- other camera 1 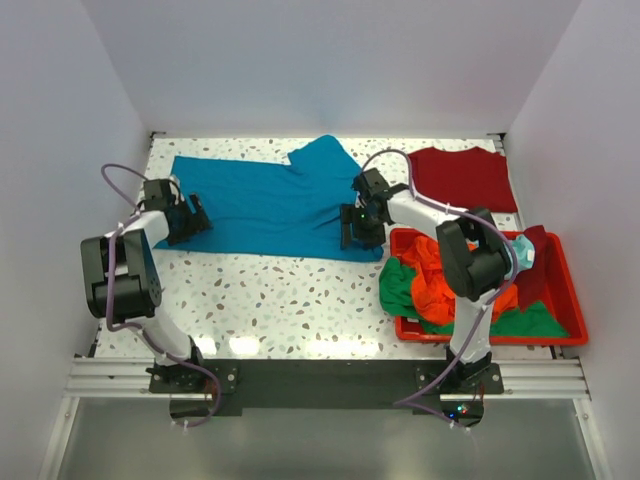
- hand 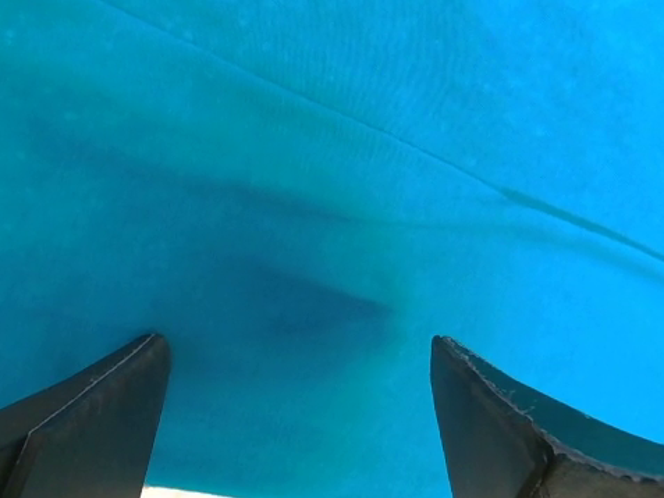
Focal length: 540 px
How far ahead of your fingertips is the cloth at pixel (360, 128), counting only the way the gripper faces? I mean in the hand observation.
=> 0.05 metres
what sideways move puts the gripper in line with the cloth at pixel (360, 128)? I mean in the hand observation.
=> Right by 0.02 metres
